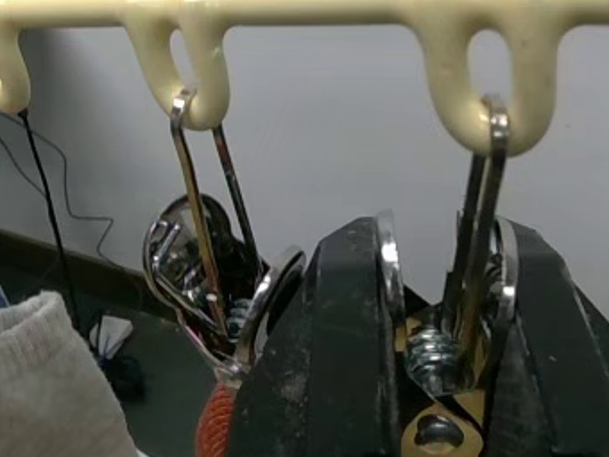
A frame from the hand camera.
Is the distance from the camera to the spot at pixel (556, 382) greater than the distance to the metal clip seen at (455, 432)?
no
